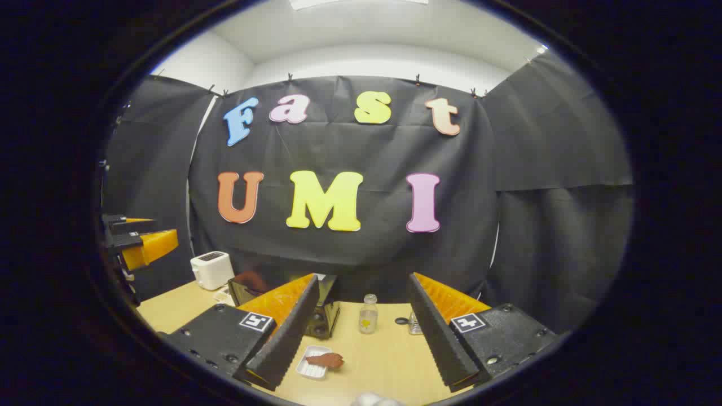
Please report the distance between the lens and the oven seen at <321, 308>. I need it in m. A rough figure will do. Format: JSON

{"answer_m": 0.41}

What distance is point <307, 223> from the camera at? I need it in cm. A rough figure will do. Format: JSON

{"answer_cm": 80}

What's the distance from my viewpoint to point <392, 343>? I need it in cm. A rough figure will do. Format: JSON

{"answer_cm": 42}

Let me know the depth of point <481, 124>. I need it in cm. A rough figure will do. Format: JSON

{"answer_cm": 75}

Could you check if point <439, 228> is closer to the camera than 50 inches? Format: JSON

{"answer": true}

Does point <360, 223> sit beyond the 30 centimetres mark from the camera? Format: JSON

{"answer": true}

